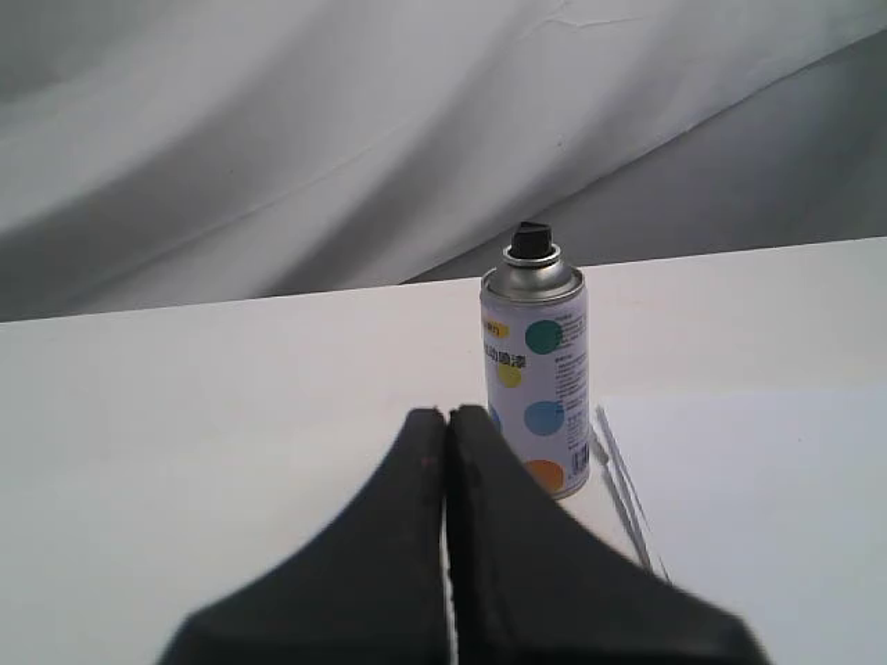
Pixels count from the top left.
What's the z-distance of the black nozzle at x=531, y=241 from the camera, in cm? About 35.8 centimetres
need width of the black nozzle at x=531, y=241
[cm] About 2.0 centimetres
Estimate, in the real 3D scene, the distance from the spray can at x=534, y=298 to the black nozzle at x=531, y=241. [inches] About 1.2 inches
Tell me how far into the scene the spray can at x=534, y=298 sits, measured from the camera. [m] About 0.352 metres
